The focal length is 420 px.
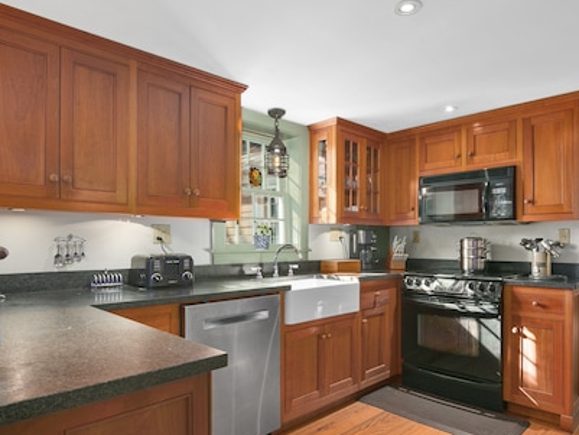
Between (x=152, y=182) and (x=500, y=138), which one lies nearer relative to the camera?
(x=152, y=182)

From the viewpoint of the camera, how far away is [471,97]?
9.70ft

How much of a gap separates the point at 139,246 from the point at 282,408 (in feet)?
4.46

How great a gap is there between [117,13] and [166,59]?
45 centimetres

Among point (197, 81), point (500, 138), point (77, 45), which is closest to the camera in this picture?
point (77, 45)

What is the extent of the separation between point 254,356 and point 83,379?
1673mm

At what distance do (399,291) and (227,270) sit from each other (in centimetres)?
146

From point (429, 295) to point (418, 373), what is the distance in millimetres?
636

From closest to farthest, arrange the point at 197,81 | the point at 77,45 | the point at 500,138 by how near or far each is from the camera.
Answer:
the point at 77,45 → the point at 197,81 → the point at 500,138

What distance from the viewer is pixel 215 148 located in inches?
107

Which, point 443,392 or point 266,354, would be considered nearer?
point 266,354

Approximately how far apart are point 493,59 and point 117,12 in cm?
197

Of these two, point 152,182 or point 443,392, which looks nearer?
point 152,182

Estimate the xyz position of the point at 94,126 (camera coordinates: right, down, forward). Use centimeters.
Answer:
(-99, -46, 227)

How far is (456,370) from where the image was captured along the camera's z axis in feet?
9.77

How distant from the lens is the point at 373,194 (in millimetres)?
3942

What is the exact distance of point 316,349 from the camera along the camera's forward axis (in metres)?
2.79

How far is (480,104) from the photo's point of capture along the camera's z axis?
3.11 metres

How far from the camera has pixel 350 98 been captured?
3069 millimetres

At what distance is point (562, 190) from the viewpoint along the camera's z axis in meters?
2.85

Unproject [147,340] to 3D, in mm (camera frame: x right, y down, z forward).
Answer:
(-380, 337, 1152)

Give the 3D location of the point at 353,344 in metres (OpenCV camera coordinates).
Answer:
(0.48, 0.95, 3.02)

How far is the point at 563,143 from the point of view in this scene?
2859 mm
